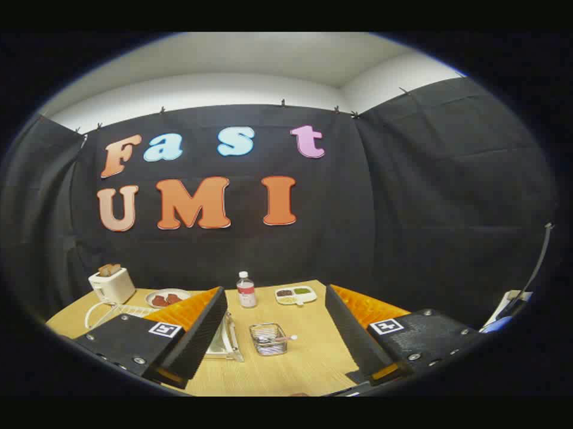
the point at (318, 257) camera distance: 97.1 cm
depth reading for the divided tray seen at (295, 295): 78.1 cm
camera proximity the toaster seen at (112, 283) vs the wooden table seen at (312, 363): The wooden table
the toaster seen at (112, 283) / the bottle seen at (246, 291) distance: 57.5 cm
the point at (132, 102) depth from viewpoint: 87.3 cm
the bottle seen at (246, 291) z-depth: 65.1 cm
distant one of the point at (200, 238), the point at (249, 79): The point at (249, 79)
